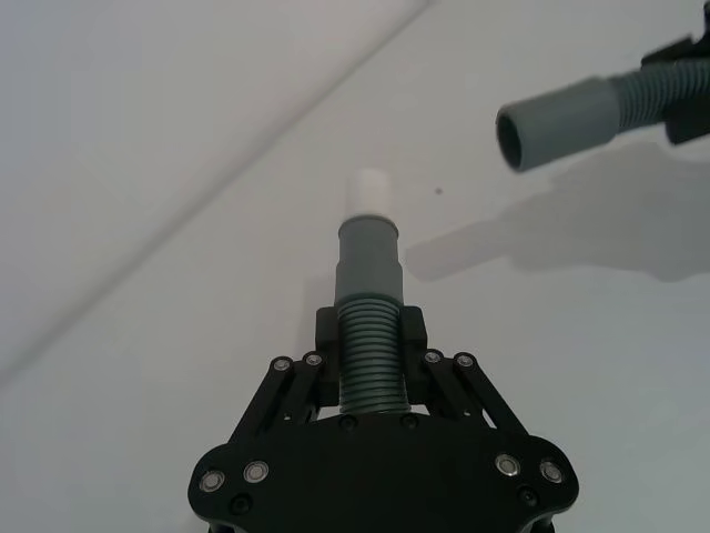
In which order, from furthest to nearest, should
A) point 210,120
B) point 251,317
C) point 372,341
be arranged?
point 210,120, point 251,317, point 372,341

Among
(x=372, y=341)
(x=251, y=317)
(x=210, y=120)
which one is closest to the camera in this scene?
(x=372, y=341)

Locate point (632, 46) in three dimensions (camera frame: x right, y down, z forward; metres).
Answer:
(0.189, -0.150, 0.292)

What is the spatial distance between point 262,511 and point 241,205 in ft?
0.604

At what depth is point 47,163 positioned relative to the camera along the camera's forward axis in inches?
9.94

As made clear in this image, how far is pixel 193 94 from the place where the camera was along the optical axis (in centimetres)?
29.3

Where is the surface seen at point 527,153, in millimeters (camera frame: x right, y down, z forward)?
(56, -37, 141)

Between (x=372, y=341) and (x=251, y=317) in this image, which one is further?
(x=251, y=317)

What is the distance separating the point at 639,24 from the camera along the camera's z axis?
30.7cm

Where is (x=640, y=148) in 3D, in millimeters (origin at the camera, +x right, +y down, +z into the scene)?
(157, -66, 236)

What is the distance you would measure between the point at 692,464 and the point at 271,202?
0.213 meters

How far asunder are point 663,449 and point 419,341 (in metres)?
0.098

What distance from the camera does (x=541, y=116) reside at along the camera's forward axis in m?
0.139

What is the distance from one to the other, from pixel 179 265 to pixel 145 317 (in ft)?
0.100

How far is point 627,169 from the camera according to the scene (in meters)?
0.228

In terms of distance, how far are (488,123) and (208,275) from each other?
183 mm

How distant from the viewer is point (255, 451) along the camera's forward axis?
96 mm

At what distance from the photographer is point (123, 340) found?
0.657ft

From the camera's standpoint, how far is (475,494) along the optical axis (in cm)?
8.8

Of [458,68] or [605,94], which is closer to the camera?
[605,94]

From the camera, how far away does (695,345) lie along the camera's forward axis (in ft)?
0.564

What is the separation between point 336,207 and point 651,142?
17.7cm

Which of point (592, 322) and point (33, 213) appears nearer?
point (592, 322)
